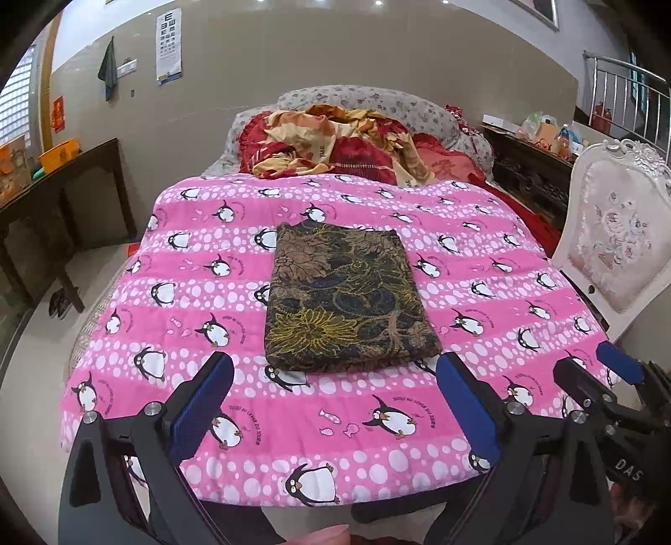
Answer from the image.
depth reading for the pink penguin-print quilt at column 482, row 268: 477 millimeters
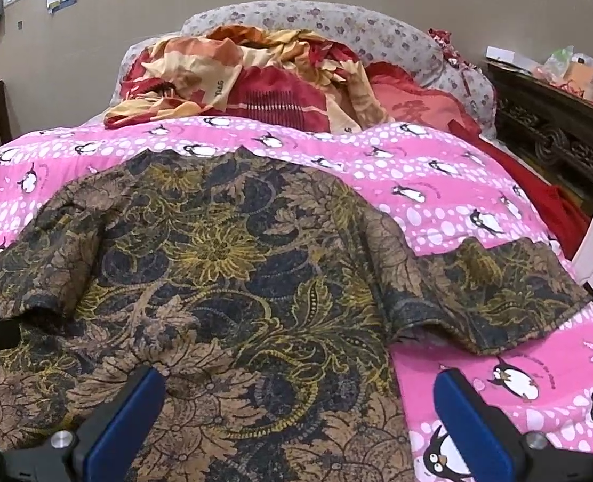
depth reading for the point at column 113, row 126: 513 millimeters
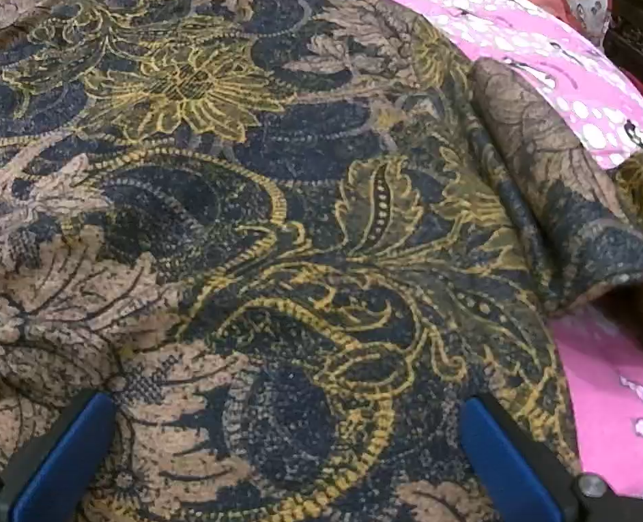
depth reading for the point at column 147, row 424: 94 millimeters
